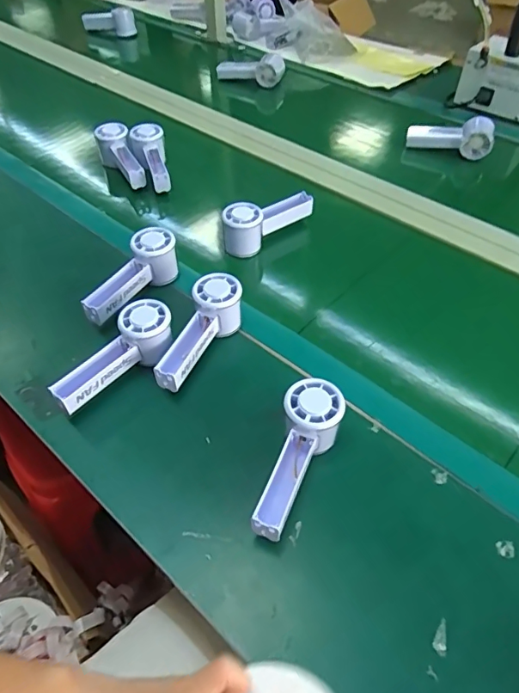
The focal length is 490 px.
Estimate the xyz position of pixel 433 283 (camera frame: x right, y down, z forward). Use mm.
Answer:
(236, -86, 664)

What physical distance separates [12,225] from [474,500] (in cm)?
81.2

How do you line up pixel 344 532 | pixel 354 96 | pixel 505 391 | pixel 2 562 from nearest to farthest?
pixel 344 532 → pixel 505 391 → pixel 2 562 → pixel 354 96

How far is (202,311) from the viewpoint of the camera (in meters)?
0.572

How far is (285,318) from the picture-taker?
0.640 m

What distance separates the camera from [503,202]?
4.793ft

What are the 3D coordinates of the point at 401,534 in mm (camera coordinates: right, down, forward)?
(132, 174, 454)

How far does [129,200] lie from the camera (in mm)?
868

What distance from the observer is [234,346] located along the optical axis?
1.969 feet

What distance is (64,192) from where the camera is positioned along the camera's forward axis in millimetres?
862

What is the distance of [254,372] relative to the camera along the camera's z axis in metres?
0.573

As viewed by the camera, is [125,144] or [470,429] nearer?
[470,429]

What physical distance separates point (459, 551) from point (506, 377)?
0.257 metres

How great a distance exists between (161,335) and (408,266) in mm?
359

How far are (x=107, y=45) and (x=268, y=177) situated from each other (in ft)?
2.234

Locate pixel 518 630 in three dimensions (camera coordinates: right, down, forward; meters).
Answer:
(0.209, 0.229, 0.395)

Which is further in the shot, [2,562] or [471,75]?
[471,75]

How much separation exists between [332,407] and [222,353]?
0.176 metres

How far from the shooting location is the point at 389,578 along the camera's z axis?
16.85 inches

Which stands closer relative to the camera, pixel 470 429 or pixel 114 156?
pixel 470 429

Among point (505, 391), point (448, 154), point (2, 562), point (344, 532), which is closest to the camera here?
point (344, 532)

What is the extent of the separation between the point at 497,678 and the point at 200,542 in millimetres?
256

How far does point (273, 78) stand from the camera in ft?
3.786
